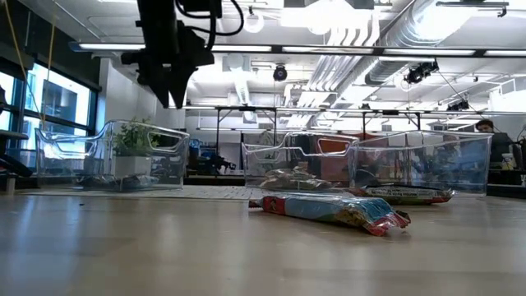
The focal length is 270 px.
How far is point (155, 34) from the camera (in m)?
0.42
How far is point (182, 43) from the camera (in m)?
0.46
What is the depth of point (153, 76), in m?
0.48
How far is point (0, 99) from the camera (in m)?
0.40
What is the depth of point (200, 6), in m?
0.43
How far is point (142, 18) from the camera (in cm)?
41.9
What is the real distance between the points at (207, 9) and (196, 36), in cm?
5.9
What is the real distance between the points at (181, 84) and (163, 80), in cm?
5.0
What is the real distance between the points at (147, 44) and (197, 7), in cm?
10.1
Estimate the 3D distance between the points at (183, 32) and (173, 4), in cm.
4.3
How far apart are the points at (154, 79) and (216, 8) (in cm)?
16.2
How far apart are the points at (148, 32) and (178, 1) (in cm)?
6.9
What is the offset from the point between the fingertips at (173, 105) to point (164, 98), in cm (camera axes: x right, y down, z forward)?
-1.7, -1.4, 0.0
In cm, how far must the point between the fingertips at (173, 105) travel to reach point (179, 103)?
2.3
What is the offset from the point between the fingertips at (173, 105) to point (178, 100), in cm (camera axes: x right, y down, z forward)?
1.6, -0.5, -2.1
